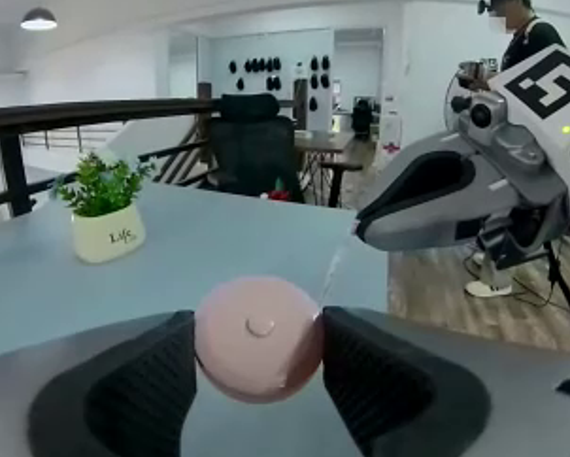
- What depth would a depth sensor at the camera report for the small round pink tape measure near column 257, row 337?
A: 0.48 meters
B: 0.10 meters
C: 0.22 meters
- B
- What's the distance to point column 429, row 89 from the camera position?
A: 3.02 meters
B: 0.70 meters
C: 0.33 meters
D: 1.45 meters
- A
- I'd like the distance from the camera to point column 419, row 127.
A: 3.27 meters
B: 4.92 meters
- A
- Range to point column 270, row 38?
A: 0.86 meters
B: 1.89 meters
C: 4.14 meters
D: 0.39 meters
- C
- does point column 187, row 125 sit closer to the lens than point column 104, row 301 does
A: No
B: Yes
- A
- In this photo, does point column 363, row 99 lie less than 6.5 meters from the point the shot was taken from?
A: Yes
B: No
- A
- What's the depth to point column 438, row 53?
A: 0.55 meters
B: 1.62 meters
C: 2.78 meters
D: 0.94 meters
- C
